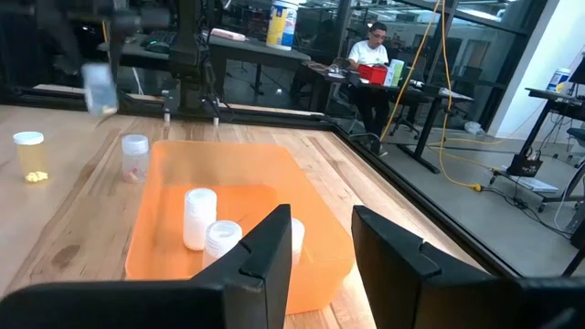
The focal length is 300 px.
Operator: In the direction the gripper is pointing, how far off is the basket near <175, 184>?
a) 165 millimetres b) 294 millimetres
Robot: b
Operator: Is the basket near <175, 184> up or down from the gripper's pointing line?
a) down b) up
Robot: a
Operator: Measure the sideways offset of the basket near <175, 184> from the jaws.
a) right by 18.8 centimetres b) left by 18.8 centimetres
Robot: b
